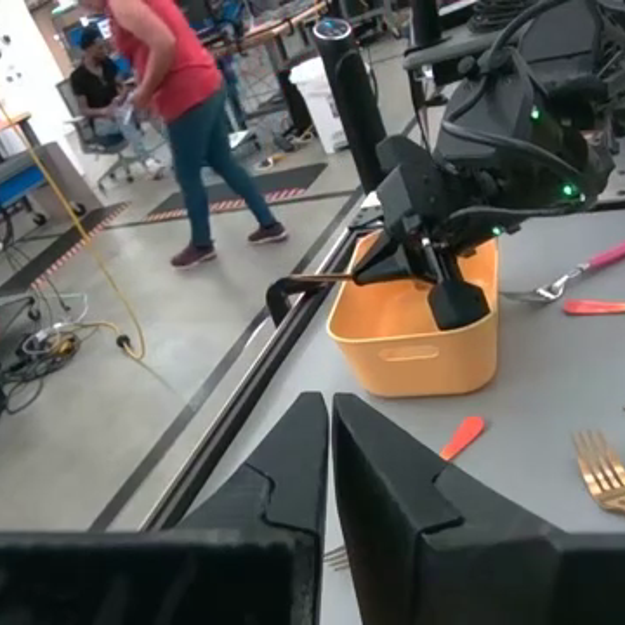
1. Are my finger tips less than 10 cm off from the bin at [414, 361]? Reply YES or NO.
NO
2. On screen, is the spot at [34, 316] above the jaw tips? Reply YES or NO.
YES
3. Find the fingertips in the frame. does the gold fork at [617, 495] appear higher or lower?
lower
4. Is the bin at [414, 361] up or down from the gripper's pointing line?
down
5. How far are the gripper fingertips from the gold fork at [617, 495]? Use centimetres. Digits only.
33.5
